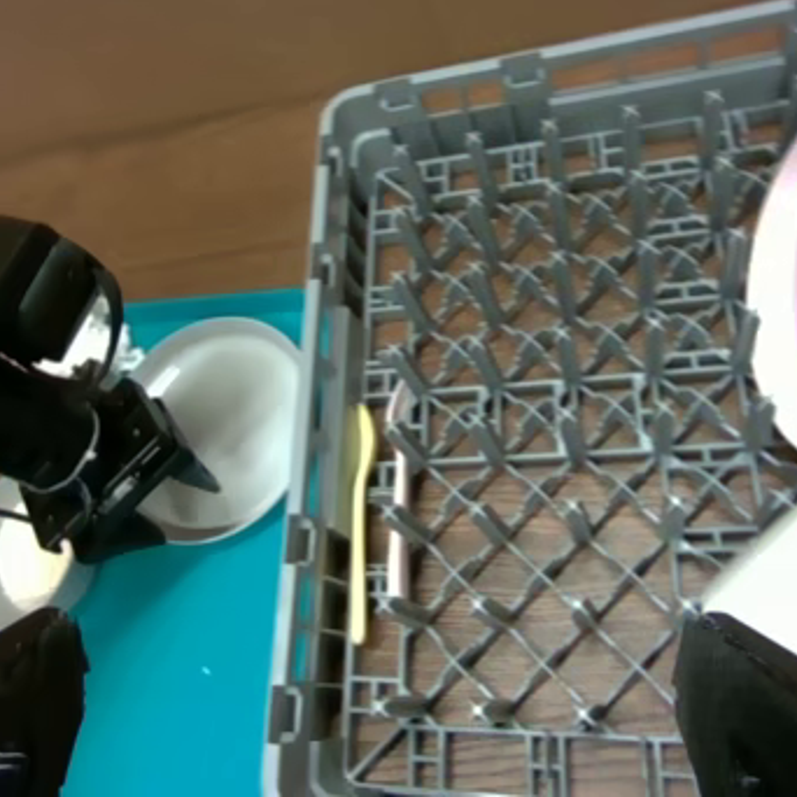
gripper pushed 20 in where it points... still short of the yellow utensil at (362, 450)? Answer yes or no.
no
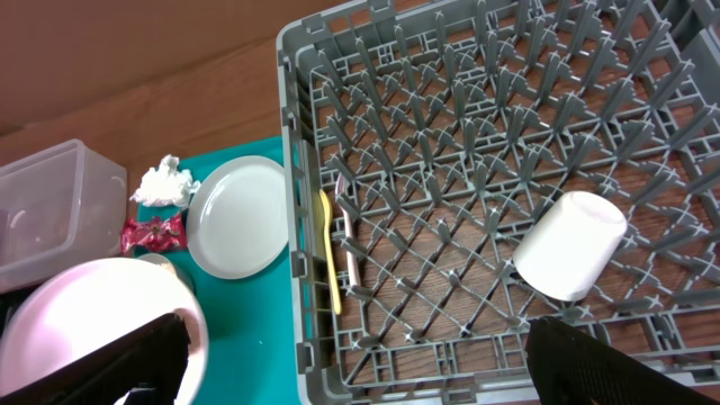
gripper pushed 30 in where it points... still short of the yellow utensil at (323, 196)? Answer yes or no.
no
